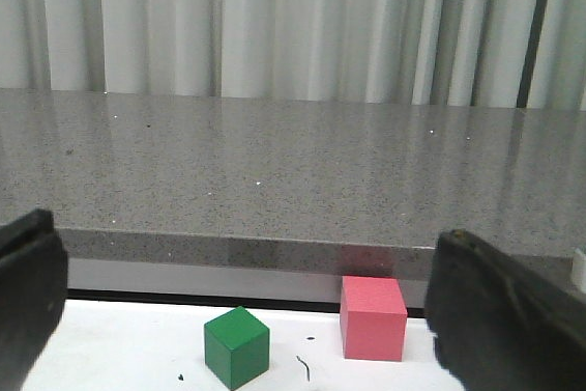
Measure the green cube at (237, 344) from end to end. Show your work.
True size ≈ 7.4 cm
Endpoints: (206, 364), (267, 327)
Size in pixels = √((267 − 206)² + (364 − 327)²) = 71 px
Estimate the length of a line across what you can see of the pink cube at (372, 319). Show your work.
True size ≈ 8.3 cm
Endpoints: (370, 359), (375, 278)
Size in pixels = √((375 − 370)² + (359 − 278)²) = 81 px
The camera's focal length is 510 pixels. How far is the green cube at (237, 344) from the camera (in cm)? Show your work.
Distance from the camera = focal length × true size / size in pixels = 510 × 7.4 / 71 = 53.2 cm
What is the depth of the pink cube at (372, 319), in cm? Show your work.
Distance from the camera = focal length × true size / size in pixels = 510 × 8.3 / 81 = 52.3 cm
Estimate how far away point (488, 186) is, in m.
0.729
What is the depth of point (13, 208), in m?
0.637
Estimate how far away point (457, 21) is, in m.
1.114
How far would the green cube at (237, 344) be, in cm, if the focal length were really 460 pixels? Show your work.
Distance from the camera = focal length × true size / size in pixels = 460 × 7.4 / 71 = 47.9 cm
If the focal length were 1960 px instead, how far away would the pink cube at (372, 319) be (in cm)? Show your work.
Distance from the camera = focal length × true size / size in pixels = 1960 × 8.3 / 81 = 200.8 cm
